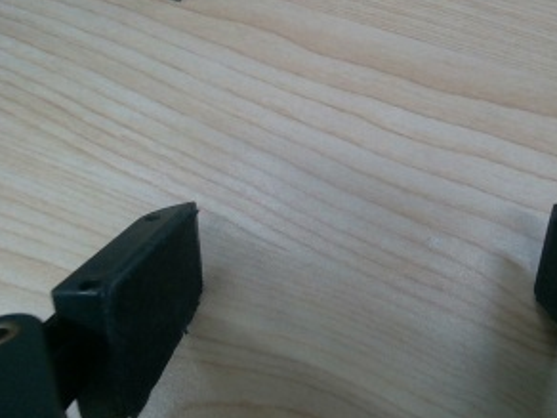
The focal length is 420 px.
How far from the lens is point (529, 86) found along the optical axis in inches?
4.80

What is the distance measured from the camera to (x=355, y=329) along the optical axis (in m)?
0.096

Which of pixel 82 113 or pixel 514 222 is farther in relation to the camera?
pixel 82 113

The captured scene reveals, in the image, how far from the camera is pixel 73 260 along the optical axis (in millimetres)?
113

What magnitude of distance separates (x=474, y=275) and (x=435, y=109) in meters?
0.053

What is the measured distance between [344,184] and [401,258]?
1.03 inches

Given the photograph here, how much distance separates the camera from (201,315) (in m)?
0.102

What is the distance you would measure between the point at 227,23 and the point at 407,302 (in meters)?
0.113

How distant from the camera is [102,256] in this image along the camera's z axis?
7.1 cm

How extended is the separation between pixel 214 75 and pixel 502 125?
92 millimetres

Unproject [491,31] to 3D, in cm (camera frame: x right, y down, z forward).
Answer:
(7.3, -6.1, 13.4)

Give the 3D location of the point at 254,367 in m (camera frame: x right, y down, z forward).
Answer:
(-0.005, 0.036, 0.095)

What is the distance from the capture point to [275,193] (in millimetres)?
115

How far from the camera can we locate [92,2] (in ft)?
0.530

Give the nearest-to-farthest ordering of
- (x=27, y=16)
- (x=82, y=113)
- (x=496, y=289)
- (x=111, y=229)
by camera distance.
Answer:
(x=496, y=289) → (x=111, y=229) → (x=82, y=113) → (x=27, y=16)

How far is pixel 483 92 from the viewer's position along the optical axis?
4.84 inches

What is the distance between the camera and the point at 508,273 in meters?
0.097

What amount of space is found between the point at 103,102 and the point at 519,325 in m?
0.135

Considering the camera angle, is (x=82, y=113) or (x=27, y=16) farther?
(x=27, y=16)

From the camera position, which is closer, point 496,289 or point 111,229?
point 496,289

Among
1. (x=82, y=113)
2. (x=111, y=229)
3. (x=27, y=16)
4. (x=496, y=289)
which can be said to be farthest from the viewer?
(x=27, y=16)

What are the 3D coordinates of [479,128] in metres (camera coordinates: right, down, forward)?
(0.060, -0.024, 0.117)
